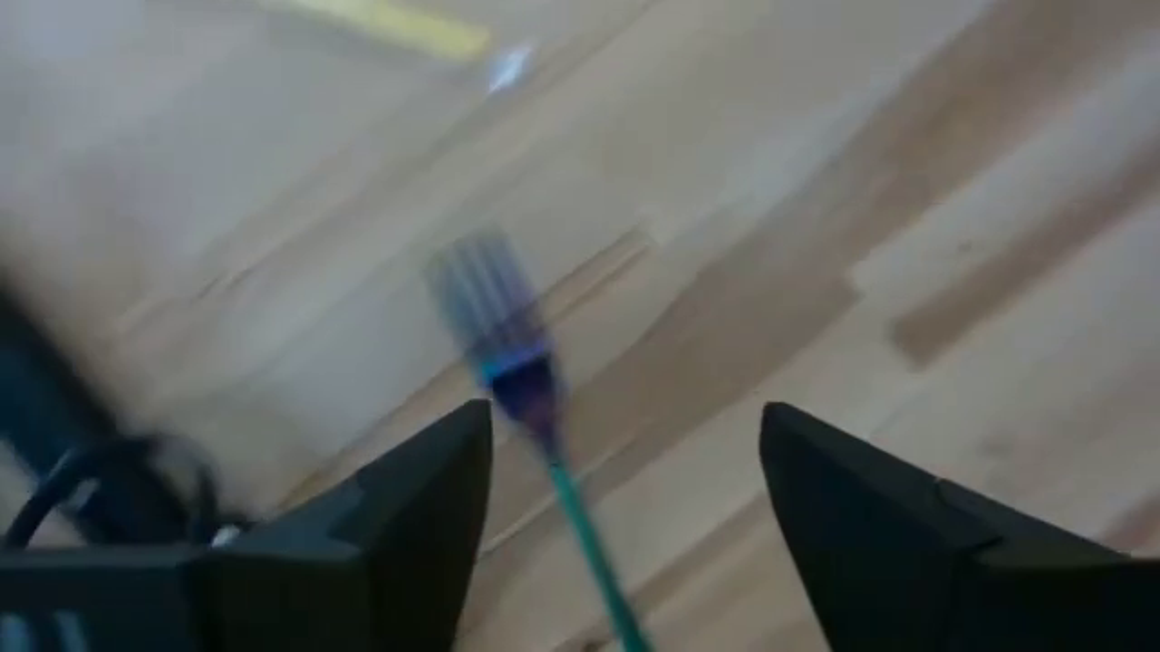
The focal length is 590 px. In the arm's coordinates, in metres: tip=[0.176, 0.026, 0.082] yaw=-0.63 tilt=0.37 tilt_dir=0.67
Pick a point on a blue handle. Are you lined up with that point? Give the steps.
Blue handle: pixel (618, 607)
Going straight down, the gripper lands at: (586, 387)
Offset right in the picture ≈ 0.012 m
Offset up in the picture ≈ -0.081 m
Picture right, in the arm's axes = (cos(yaw), sin(yaw)) = (cos(-0.63), sin(-0.63)) = (0.808, -0.589)
Picture up, in the arm's axes = (-sin(yaw), cos(yaw)) = (0.589, 0.808)
Move = offset right × picture right + offset up × picture up = 0.012 × (0.808, -0.589) + (-0.081) × (0.589, 0.808) = (-0.038, -0.073) m
Goal = tip + move = (0.176, 0.026) + (-0.038, -0.073) = (0.138, -0.047) m
Distance to move = √((-0.038)² + (-0.073)²) = 0.082 m
Lined up (within 0.02 m)? 0.082 ≥ 0.02, so no
